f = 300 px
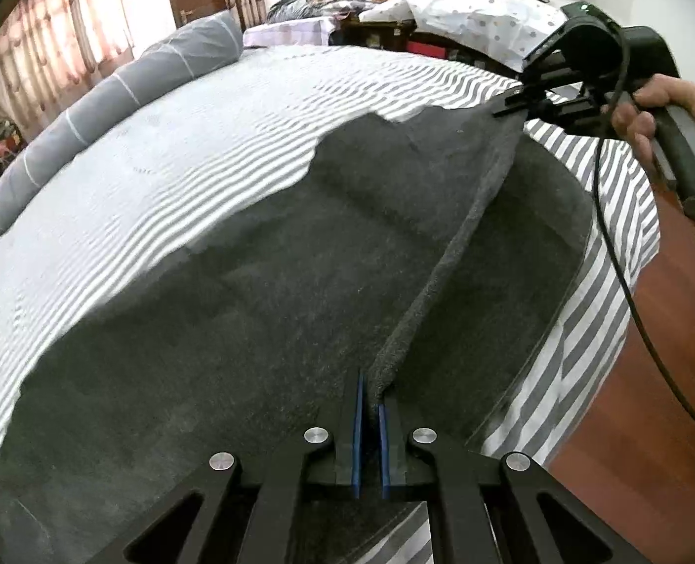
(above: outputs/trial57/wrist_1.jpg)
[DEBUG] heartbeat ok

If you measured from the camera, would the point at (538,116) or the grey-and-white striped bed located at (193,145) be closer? point at (538,116)
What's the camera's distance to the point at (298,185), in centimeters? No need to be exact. 24
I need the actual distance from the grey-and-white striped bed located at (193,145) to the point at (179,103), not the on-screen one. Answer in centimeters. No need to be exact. 36
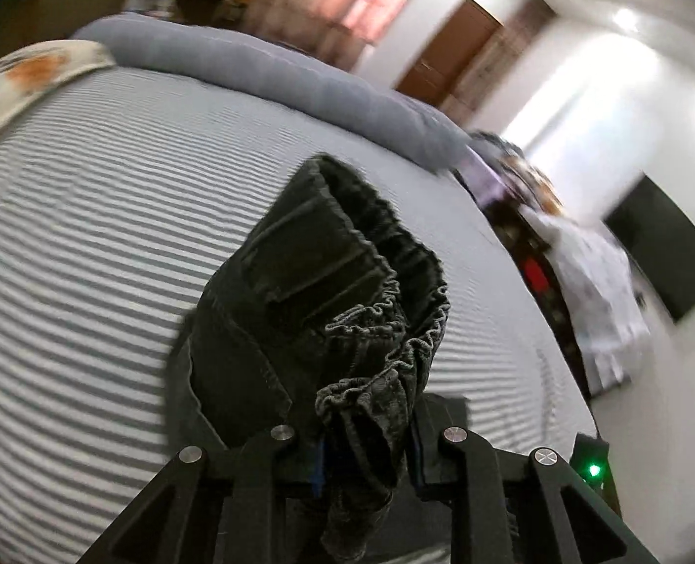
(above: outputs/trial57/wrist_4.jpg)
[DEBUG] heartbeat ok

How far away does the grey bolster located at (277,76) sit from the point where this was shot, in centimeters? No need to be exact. 75
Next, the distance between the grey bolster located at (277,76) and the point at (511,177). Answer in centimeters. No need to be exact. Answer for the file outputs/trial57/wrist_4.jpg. 188
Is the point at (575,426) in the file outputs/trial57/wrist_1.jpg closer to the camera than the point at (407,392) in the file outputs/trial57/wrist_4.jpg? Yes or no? No
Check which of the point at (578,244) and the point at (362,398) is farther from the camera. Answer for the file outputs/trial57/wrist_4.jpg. point at (578,244)
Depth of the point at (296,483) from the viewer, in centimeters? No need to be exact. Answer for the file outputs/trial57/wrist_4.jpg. 6
